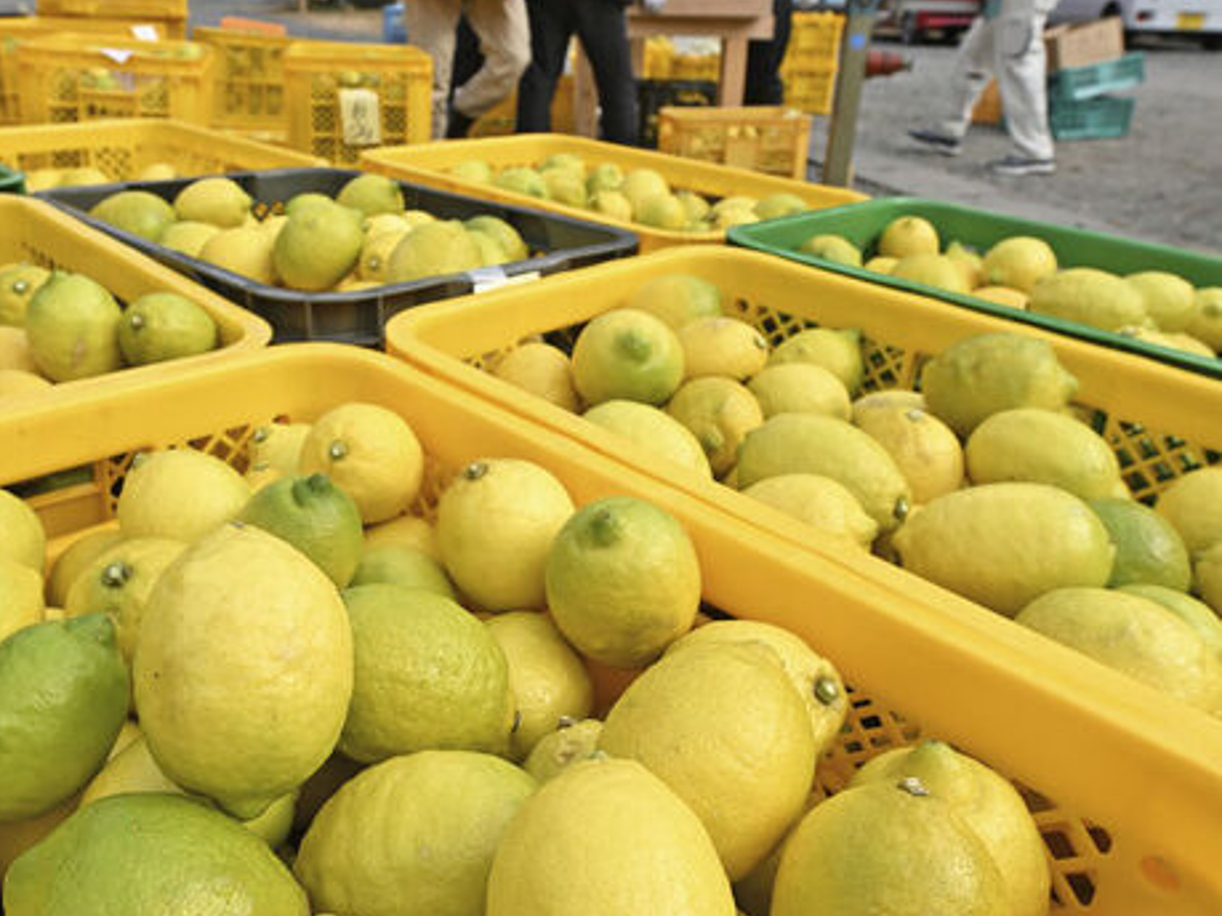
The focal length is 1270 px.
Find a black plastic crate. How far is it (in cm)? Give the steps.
Location: (379, 299)
Opposite edges: (43, 198), (634, 251)
Span in pixels = √((634 - 43)² + (251 - 198)²) = 593 px
Actual span ≈ 56.6 cm
Depth = focal length · actual span / span in pixels = 1270 · 56.6 / 593 = 121.2 cm
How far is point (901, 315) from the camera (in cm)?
124.1
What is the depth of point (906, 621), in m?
0.763
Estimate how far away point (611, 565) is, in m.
0.805
